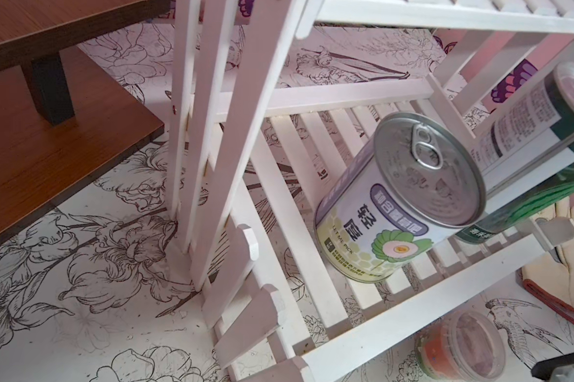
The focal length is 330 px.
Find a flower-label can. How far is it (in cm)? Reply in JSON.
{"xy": [407, 195], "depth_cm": 16.8}
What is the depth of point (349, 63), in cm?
57.5
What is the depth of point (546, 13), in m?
0.17
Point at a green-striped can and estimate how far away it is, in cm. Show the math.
Position in the image: (563, 136)
Edge pixels: (508, 105), (560, 199)
Apparent size = √((560 - 508)² + (199 - 105)²) = 107 px
Actual size ≈ 7.1 cm
Distance from the camera = focal length × actual size / apparent size = 330 × 7.1 / 107 = 21.9 cm
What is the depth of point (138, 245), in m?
0.32
